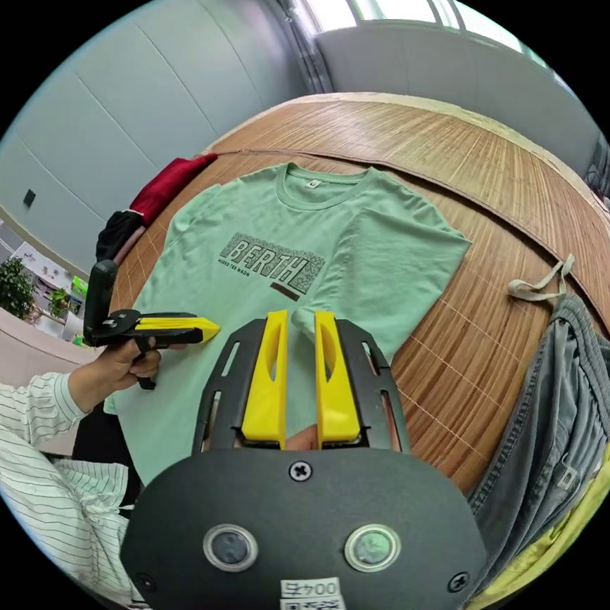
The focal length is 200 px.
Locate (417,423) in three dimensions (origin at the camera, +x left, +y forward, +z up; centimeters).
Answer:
(-12.4, 16.7, -12.6)

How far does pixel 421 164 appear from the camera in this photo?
30.7cm

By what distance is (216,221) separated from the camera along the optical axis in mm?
398

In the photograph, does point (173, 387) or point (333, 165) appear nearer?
point (173, 387)

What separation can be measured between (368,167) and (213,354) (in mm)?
457

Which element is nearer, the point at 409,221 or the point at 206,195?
the point at 409,221

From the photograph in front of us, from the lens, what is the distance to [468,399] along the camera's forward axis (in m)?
0.157

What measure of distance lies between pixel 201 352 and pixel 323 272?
220mm

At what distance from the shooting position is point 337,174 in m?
0.354

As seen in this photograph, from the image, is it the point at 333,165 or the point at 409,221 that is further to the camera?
the point at 333,165

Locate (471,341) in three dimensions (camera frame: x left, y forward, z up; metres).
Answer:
(-0.199, 0.181, -0.039)

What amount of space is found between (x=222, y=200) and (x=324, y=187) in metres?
0.249

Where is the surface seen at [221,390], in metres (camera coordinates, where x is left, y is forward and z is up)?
(0.034, 0.069, -0.033)

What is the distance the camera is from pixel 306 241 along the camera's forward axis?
0.985 ft

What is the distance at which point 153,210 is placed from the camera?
0.596 m

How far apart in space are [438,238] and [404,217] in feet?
0.208

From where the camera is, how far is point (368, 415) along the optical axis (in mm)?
60

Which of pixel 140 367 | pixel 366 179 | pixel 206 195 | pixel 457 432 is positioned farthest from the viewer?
pixel 206 195

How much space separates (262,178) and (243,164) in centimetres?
20.1

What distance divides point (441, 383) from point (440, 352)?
1.37 inches

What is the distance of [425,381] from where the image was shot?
0.599ft

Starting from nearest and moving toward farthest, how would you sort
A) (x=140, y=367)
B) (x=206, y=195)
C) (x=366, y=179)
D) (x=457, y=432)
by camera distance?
1. (x=457, y=432)
2. (x=140, y=367)
3. (x=366, y=179)
4. (x=206, y=195)

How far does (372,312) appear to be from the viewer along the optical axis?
22.8 cm
